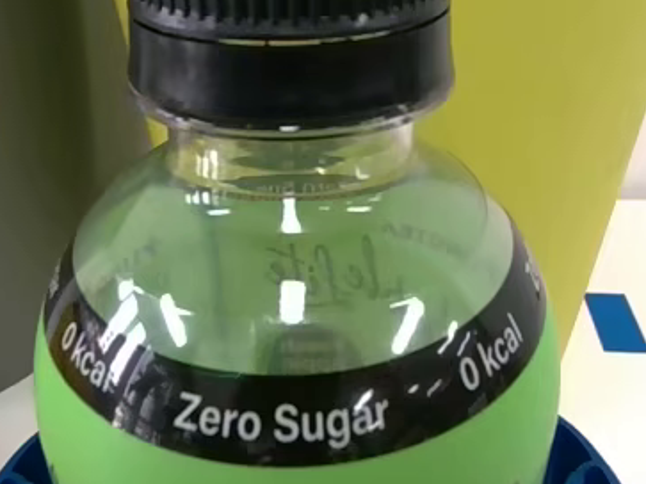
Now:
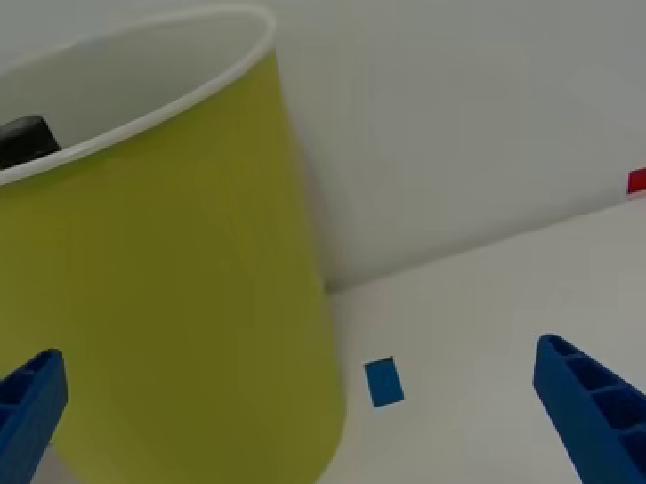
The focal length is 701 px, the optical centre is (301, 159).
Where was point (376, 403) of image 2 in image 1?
[606, 346]
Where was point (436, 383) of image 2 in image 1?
out of view
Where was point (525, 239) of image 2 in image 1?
out of view
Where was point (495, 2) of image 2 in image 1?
out of view
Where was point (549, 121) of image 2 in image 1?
out of view
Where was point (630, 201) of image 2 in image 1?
out of view
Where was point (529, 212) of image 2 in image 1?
out of view
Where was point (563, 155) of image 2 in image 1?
out of view
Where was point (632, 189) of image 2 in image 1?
out of view
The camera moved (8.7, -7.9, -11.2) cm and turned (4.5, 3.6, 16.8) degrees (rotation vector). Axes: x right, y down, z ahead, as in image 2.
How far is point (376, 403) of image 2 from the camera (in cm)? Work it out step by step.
Same point in image 1: (606, 346)
Lens distortion: small
Corrected for the turn = (606, 346) rotated by (-4.5, -3.6, -16.8) degrees = (609, 309)
Disparity in x = 609 - 376 = 233 px
Pixels from centre = 609 - 301 = 308 px
Depth = (focal length * move right - pixels from centre * move ahead) / disparity = (701 * 8.7 - 308 * (-11.2)) / 233 = (6098.7 - (-3449.6)) / 233 = 9548.3 / 233 = 41.0 cm
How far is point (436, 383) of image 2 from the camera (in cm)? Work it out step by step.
Same point in image 1: out of view, so can't triangulate
Estimated depth ≈ 40.9 cm
